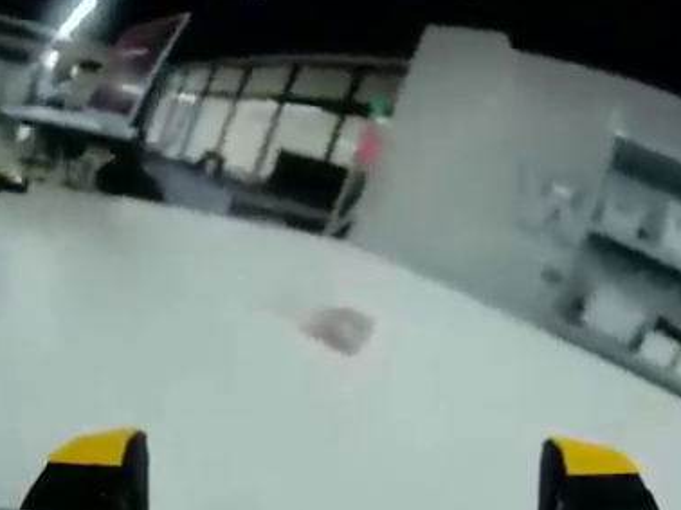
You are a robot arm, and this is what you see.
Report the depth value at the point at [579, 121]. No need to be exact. ~2.15 m
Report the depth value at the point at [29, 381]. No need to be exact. ~0.15 m
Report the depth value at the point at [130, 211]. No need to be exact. ~0.61 m
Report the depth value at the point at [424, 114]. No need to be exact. ~2.81 m
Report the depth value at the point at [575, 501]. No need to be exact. ~0.06 m
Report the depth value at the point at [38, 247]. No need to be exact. ~0.31 m
